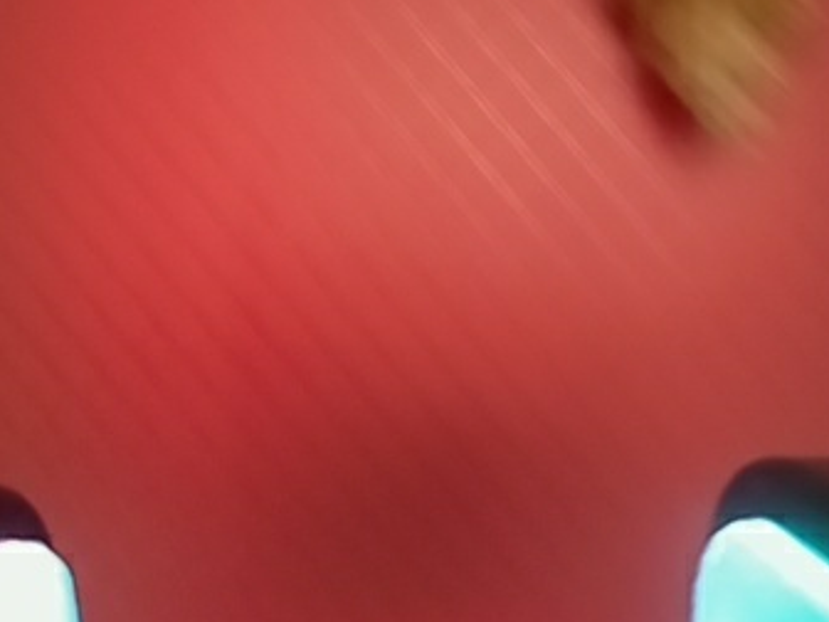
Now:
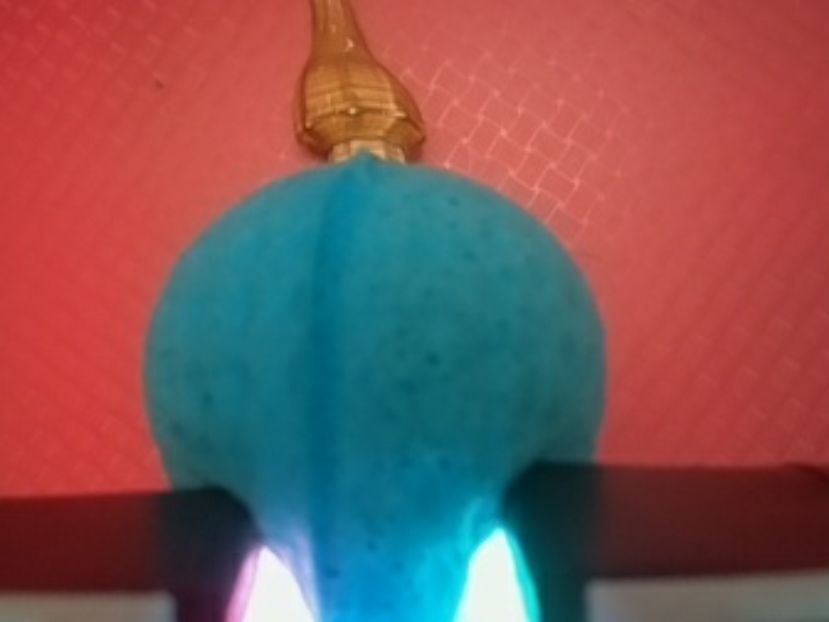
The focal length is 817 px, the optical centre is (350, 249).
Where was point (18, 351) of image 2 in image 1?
[122, 179]
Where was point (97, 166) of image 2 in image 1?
out of view
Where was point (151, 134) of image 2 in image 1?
out of view
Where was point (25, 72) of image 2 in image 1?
out of view
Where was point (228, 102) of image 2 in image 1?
out of view
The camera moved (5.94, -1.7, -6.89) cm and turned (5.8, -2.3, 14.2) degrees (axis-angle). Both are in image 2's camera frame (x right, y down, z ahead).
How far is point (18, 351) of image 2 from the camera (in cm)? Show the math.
Same point in image 1: (122, 179)
Lens distortion: small
With the camera's turn undone = (122, 179) rotated by (-5.8, 2.3, -14.2) degrees = (157, 315)
Disparity in x = 157 − 18 = 139 px
Pixels from centre = 157 − 350 = -193 px
Depth = (focal length × move right − pixels from centre × move ahead) ÷ disparity = (817 × 5.94 − (-193) × (-6.89)) ÷ 139 = (4852.98 − 1329.77) ÷ 139 = 3523.21 ÷ 139 = 25.3 cm
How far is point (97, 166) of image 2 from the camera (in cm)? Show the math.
Same point in image 1: out of view, so can't triangulate
Depth by eye ≈ 24.8 cm
